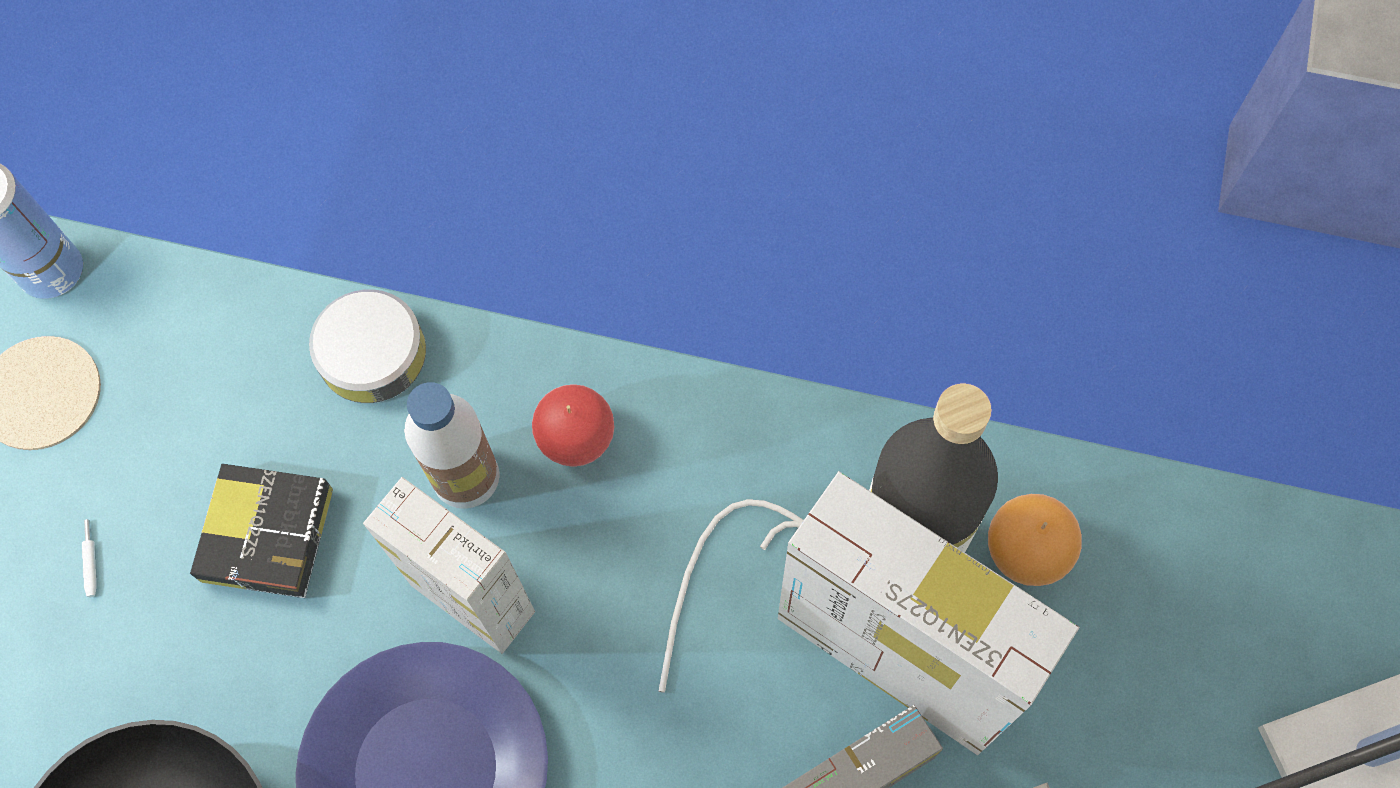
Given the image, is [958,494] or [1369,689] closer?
[958,494]

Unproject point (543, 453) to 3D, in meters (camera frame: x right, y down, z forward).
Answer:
(-0.117, 0.044, 1.132)

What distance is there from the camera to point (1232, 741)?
107.3cm

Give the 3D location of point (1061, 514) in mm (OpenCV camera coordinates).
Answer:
(257, 86, 1078)

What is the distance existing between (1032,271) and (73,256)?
1.299 meters

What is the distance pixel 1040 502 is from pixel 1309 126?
1035mm

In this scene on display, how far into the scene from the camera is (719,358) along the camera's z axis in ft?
6.701

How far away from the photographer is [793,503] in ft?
3.750

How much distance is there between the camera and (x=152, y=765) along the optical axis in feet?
3.491

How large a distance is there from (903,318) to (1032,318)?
175 mm

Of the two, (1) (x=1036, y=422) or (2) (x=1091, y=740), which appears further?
(1) (x=1036, y=422)

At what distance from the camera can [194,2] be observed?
2268 millimetres

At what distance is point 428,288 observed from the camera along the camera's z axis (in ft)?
6.849

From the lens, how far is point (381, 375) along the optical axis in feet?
3.769

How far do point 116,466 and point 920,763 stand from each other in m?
0.642

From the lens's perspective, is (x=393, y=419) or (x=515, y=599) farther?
(x=393, y=419)

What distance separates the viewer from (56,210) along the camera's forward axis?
214.1 cm

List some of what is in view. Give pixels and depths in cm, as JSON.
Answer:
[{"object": "box", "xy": [262, 530], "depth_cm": 111.3}]
